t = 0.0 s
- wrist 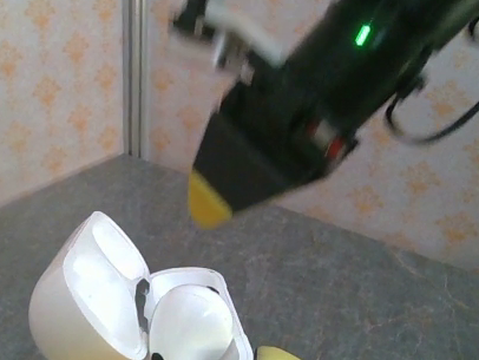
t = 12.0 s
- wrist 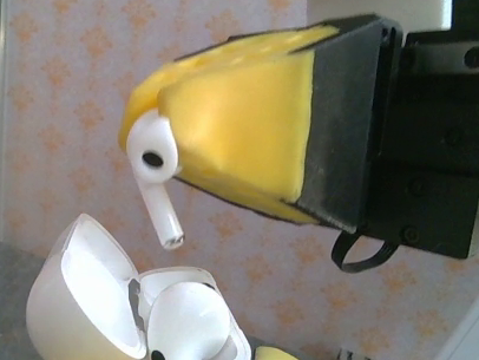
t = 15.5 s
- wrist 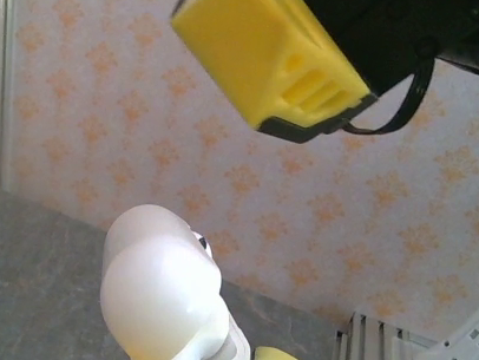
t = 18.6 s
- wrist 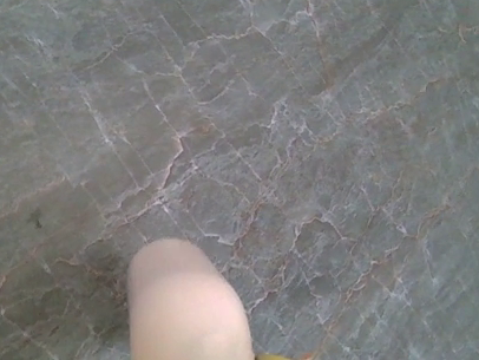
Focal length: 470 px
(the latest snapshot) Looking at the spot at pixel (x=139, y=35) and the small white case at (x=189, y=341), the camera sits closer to the small white case at (x=189, y=341).
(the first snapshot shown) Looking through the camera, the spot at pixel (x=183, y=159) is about 95.4 cm away.
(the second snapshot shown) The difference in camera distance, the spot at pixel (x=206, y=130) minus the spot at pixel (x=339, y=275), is -66.5 cm.
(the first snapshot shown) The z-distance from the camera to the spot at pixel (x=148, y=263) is 62.1 cm.
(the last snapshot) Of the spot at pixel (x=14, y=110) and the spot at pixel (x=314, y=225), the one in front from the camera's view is the spot at pixel (x=14, y=110).
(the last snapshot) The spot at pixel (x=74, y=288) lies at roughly 13.0 cm from the camera.
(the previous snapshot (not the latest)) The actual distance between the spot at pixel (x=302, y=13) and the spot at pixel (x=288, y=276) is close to 73.6 cm.
